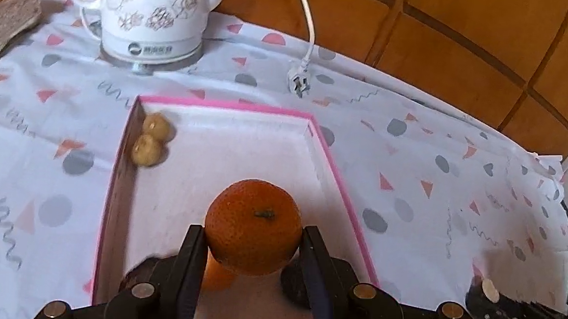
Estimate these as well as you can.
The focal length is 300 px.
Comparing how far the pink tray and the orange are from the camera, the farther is the pink tray.
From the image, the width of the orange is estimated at 4 cm.
